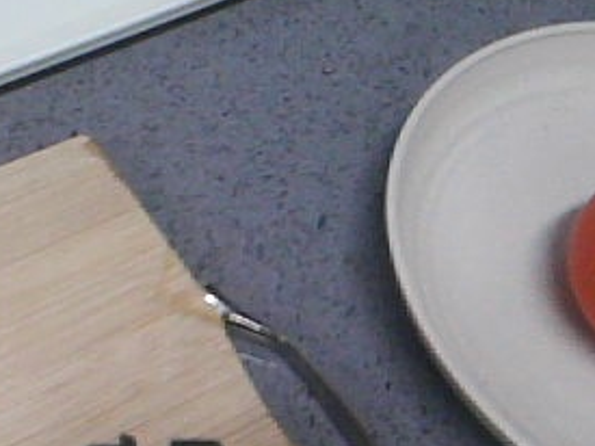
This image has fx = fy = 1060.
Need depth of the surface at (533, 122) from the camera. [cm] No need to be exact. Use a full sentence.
The surface at (533, 122) appears at a camera distance of 39 centimetres.
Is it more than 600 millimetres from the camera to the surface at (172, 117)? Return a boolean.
False
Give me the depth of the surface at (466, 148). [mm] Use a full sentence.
From the lens, the surface at (466, 148) is about 378 millimetres away.
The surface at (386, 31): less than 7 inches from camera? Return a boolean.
False
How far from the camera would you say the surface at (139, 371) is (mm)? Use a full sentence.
From the lens, the surface at (139, 371) is about 295 millimetres away.
